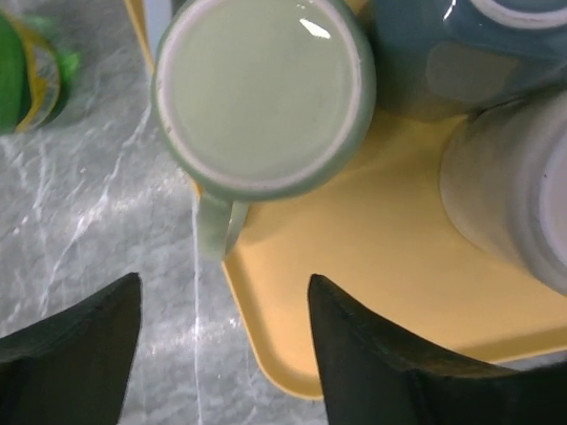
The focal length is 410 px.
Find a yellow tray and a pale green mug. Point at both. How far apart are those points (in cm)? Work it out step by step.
Yellow tray: pixel (374, 231), depth ≈ 23.2 cm
Pale green mug: pixel (265, 81), depth ≈ 14.0 cm
Difference across the image ≈ 8.4 cm
Depth difference = 23.2 − 14.0 = 9.2 cm
Distance = √(difference across the image² + depth difference²) = √(8.4² + 9.2²) = 12.5 cm
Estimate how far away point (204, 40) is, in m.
0.140
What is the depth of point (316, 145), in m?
0.141
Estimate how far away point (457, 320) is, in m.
0.233
